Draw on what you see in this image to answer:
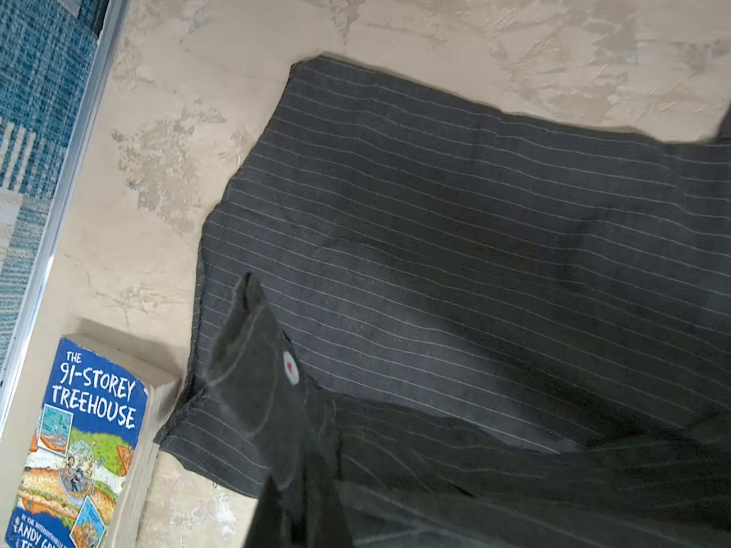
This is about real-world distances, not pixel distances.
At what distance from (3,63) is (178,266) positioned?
0.894 ft

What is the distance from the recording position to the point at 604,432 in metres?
0.292

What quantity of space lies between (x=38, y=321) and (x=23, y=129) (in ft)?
0.674

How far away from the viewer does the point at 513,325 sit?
30.0 centimetres

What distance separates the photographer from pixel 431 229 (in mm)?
330

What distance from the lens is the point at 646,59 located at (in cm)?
32.4

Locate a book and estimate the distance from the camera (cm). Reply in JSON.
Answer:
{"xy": [83, 447], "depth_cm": 31.1}

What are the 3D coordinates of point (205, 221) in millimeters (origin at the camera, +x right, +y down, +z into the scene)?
(-157, -48, 344)

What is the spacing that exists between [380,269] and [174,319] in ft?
0.669

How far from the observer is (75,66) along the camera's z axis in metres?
0.400

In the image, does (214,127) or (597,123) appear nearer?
(597,123)

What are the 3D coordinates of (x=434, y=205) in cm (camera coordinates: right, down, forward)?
(5.4, -5.5, 33.1)

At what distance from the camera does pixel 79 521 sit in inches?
11.83

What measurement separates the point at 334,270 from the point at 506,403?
0.528 feet

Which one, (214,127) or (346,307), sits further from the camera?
(214,127)

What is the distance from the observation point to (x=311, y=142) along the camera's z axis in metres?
0.342

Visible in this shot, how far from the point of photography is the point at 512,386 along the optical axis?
30.1cm
